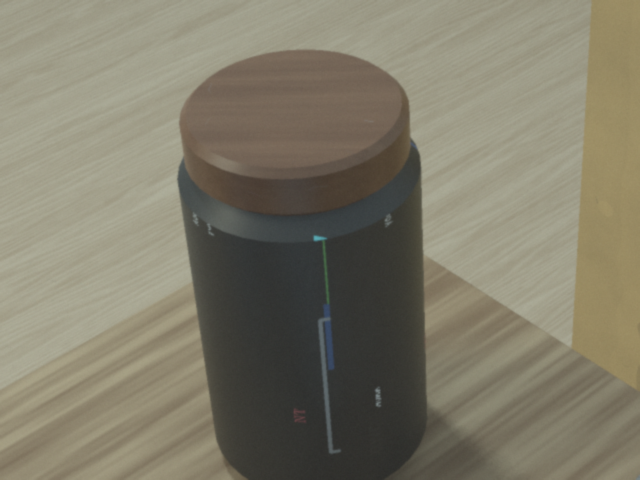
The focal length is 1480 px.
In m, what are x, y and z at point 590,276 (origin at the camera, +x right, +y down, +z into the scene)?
(0.132, 0.018, 0.720)

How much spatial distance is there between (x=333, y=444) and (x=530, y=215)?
1651mm

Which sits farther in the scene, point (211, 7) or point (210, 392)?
point (211, 7)

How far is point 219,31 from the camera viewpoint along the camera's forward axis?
2500 mm

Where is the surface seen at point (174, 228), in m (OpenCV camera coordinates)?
(-0.204, -0.016, 2.074)

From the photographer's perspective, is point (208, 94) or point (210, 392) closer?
point (208, 94)

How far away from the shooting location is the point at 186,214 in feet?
1.299

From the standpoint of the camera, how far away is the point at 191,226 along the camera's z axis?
0.396 meters

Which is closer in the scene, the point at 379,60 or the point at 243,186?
the point at 243,186

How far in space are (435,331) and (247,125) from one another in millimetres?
142

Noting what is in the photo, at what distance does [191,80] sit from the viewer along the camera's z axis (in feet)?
7.814

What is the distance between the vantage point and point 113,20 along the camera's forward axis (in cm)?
255.3

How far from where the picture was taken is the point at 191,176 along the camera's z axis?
1.276 feet

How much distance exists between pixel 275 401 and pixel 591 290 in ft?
1.125

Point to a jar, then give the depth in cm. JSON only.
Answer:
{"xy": [307, 264], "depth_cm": 38.2}

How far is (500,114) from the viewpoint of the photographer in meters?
2.249

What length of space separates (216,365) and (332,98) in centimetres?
8.6

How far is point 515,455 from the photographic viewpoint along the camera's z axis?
452 mm
